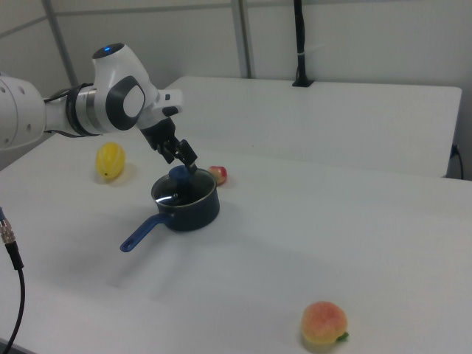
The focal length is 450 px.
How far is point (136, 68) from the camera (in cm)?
90.5
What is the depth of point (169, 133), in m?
1.016
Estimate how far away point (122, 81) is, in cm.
86.7
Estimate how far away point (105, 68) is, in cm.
86.2
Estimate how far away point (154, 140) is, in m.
1.014
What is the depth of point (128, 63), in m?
0.887
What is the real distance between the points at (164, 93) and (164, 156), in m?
0.200
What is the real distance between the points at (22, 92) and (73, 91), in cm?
25.0
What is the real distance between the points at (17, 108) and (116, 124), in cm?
23.4
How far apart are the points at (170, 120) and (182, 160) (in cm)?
9.8
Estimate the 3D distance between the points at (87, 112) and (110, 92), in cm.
6.1
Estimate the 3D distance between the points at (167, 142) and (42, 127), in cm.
37.6
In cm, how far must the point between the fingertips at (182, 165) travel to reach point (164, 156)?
5.1
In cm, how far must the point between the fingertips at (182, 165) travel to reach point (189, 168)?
5.3
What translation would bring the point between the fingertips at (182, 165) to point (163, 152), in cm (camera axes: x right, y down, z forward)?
-4.8, -3.3, 0.1
